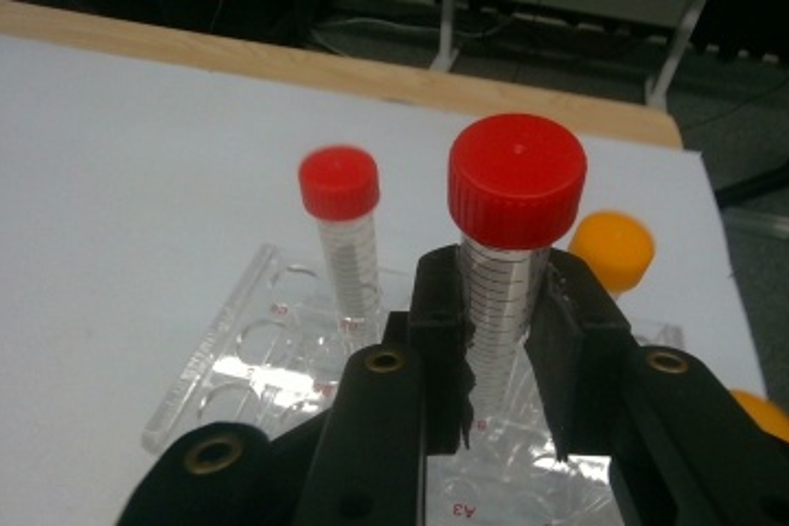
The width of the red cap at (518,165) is 1.7 centimeters.
